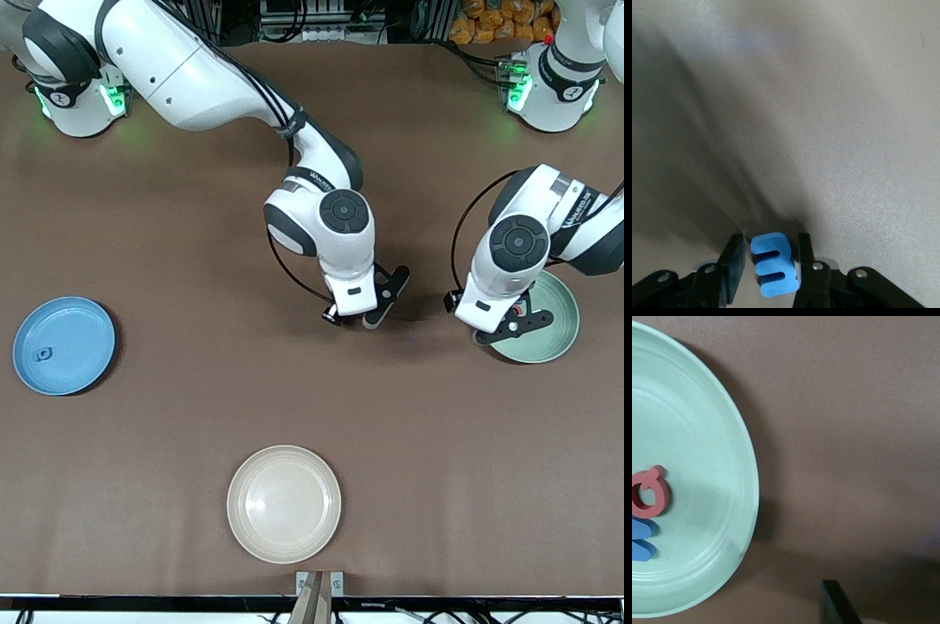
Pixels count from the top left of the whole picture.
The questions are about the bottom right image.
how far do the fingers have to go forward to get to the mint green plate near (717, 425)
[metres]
Roughly 0.048 m.
